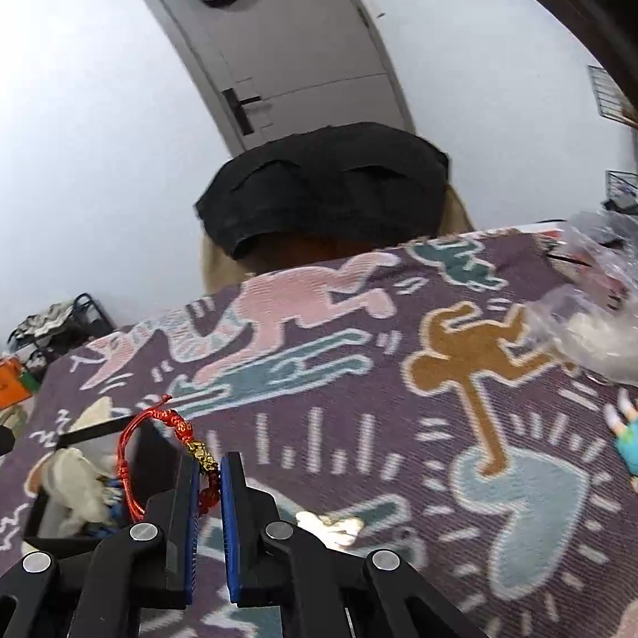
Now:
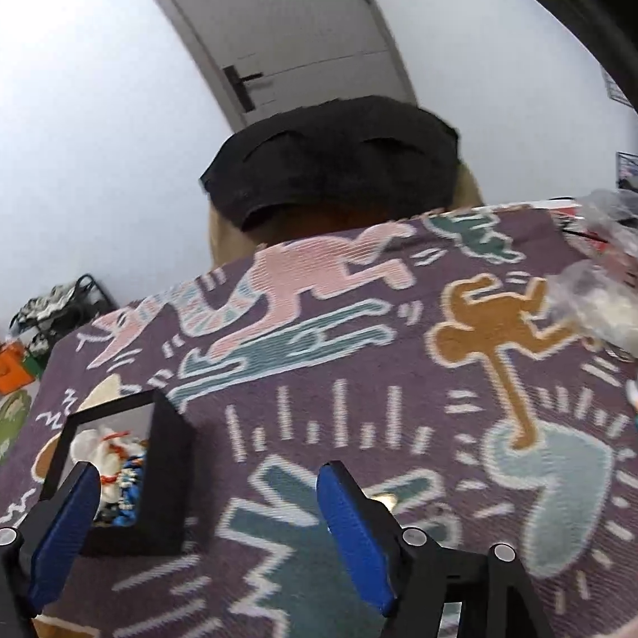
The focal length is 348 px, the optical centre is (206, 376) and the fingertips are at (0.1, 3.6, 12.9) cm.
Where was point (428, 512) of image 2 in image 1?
[394, 535]
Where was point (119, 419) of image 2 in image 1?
[108, 440]
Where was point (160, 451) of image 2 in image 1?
[144, 472]
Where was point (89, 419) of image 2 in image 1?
[80, 439]
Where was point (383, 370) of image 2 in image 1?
[359, 398]
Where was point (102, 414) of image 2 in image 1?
[92, 436]
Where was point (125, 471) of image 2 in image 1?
[111, 490]
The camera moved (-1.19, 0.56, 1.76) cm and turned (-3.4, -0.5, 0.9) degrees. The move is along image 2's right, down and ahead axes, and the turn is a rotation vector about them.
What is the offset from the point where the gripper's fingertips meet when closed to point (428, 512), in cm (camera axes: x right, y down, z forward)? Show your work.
Same point in image 1: (394, 535)
Lens distortion: too large to triangulate
Estimated depth ≈ 16.7 cm
Right of the camera ≈ 13.4 cm
Down from the camera ≈ 8.3 cm
Offset = (right, down, depth) - fingertips = (13.4, 8.3, 16.7) - (0.1, 3.6, 12.9) = (13.3, 4.7, 3.8) cm
If I closed now, would that point be between the fingertips? no
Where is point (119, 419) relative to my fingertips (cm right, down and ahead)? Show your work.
Same point in image 1: (108, 440)
Lens distortion: small
Corrected for the turn = (108, 440) rotated by (3.4, 0.5, -0.9) degrees = (113, 420)
Disparity in x = 113 - 119 = -6 px, too small to triangulate
Estimated depth ≈ 29.8 cm
Right of the camera ≈ -7.7 cm
Down from the camera ≈ 3.8 cm
Offset = (right, down, depth) - fingertips = (-7.7, 3.8, 29.8) - (0.1, 3.6, 12.9) = (-7.8, 0.2, 16.9) cm
If I closed now, would that point be between the fingertips? no
